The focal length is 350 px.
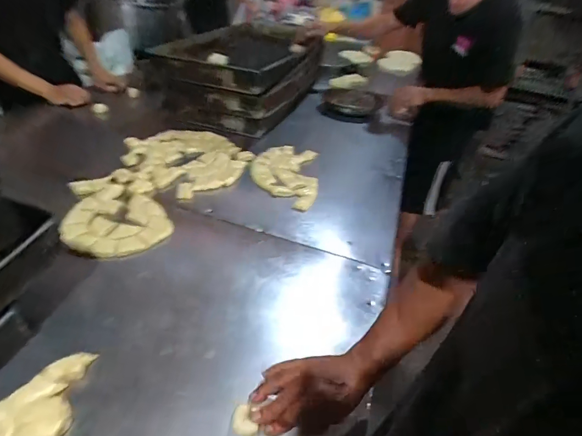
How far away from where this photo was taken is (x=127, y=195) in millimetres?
755

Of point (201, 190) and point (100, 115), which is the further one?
point (100, 115)

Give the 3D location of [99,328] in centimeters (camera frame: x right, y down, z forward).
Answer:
(-28.5, 16.4, 51.0)

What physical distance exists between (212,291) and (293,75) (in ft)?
3.206

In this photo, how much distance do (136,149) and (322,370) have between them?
730mm

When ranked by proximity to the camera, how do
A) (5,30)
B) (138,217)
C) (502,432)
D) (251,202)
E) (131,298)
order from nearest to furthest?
(502,432), (131,298), (138,217), (251,202), (5,30)

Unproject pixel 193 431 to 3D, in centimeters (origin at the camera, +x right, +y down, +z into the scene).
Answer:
(-11.9, 26.2, 42.3)

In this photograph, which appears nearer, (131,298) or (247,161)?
(131,298)

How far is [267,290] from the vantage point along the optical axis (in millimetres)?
611

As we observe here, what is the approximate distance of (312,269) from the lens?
0.656m

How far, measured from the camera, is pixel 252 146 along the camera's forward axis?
110.8cm

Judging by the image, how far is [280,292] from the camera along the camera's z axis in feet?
2.003

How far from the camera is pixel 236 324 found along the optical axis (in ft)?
1.806

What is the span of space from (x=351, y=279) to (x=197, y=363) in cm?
30.4

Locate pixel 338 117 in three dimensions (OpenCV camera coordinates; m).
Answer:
(0.173, -0.364, 1.272)

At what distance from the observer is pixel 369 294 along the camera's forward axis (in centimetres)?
61.7

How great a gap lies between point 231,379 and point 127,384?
0.138 m

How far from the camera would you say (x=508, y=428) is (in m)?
0.292

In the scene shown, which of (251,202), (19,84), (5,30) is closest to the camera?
(251,202)

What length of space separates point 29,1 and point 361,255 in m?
1.323

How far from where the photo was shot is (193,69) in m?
0.947

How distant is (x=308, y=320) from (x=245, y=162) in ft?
1.607

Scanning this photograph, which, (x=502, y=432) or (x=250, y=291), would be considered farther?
(x=250, y=291)
